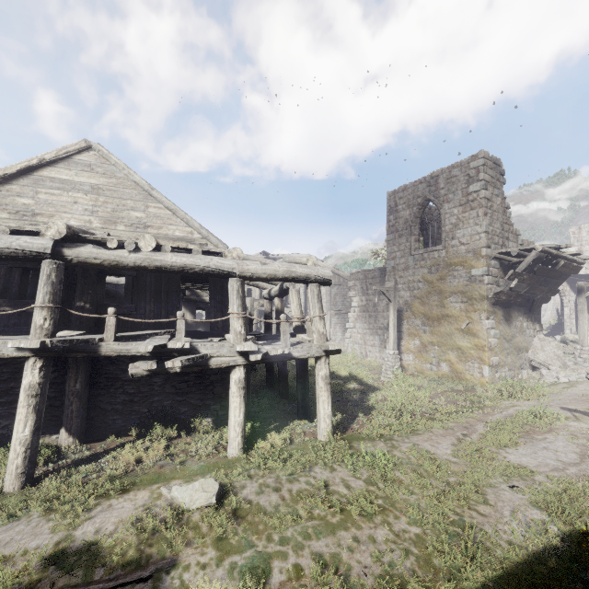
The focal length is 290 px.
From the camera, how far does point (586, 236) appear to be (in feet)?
95.2

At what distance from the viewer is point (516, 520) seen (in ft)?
15.6

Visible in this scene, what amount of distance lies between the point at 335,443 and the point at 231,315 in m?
4.36

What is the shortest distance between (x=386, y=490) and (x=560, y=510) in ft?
9.15

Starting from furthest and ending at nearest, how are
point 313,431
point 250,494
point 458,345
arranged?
point 458,345, point 313,431, point 250,494

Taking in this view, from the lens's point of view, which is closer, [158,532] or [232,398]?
[158,532]

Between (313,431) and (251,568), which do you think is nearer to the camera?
(251,568)

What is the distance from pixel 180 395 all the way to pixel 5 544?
502cm

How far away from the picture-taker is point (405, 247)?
58.8ft

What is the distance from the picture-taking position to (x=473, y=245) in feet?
47.2

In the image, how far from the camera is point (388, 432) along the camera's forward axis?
855cm

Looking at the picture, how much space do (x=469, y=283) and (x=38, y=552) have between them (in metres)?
16.5

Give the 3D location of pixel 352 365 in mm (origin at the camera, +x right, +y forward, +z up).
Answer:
(4099, 20984, -5082)

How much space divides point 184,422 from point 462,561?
7.62 metres

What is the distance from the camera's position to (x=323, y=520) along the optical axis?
481cm

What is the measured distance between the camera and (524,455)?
700 centimetres

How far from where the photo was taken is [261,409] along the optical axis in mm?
11234

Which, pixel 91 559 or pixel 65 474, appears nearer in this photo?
pixel 91 559

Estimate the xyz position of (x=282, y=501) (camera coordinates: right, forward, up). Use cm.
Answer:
(-21, 530, -372)

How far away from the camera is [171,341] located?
23.6ft

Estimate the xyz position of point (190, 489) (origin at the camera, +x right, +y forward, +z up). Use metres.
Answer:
(-1.81, 5.16, -3.41)

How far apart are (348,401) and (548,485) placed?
751 cm

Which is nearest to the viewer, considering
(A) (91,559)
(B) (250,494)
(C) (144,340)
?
(A) (91,559)
